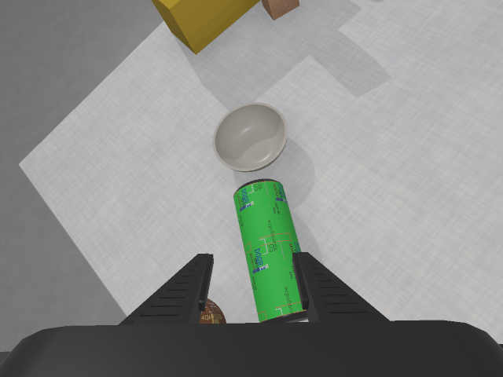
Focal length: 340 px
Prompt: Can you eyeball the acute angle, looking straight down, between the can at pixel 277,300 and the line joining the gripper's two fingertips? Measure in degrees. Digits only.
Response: 78

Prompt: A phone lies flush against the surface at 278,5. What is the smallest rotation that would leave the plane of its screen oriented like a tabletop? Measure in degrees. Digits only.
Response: 90

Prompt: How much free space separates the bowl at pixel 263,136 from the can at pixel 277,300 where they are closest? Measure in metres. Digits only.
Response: 0.02

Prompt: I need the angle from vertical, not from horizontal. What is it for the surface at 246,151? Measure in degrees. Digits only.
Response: 90

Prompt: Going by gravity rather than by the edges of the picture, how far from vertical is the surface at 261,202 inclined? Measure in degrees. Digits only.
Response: 79

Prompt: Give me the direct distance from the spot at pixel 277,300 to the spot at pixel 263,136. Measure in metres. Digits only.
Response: 0.20

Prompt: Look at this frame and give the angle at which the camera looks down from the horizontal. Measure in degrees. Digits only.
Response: 63

